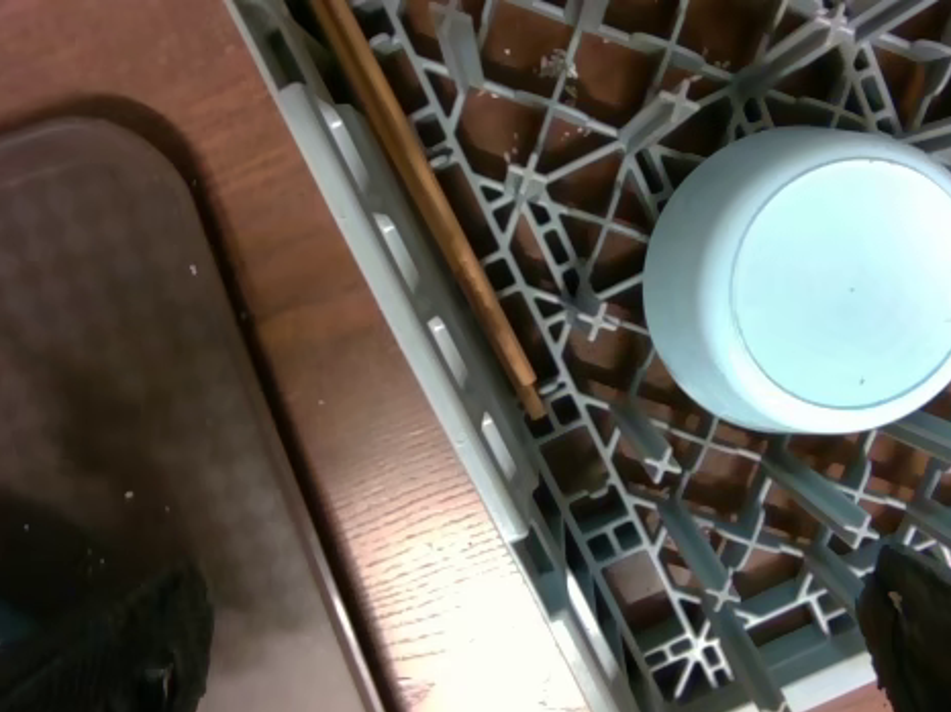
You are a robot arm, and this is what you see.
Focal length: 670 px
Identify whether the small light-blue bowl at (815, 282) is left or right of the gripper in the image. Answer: right
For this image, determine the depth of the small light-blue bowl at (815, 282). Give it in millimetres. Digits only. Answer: 212
